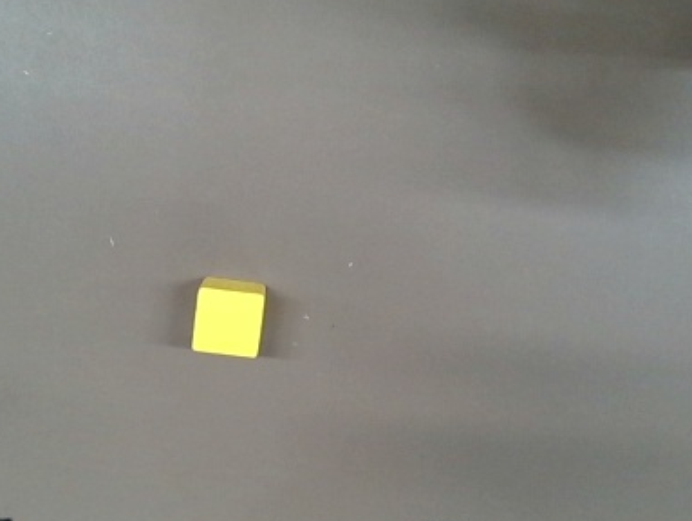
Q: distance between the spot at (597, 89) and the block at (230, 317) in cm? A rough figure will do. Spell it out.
thirty-three centimetres
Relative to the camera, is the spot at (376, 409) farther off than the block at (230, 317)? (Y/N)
Y
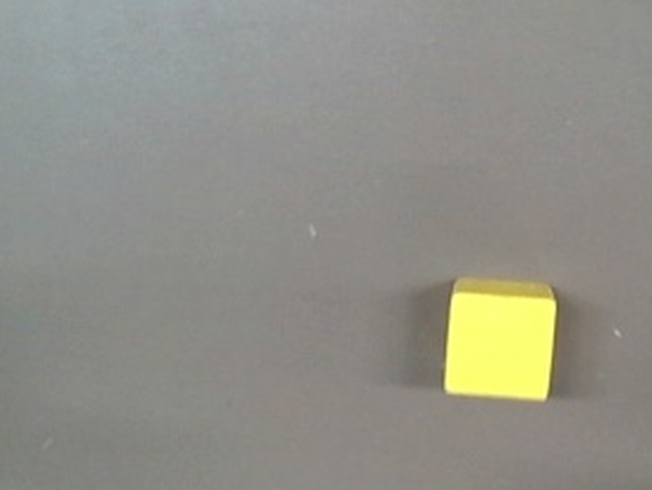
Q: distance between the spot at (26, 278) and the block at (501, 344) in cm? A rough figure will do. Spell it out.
twenty-six centimetres
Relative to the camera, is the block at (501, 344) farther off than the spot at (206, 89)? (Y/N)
N
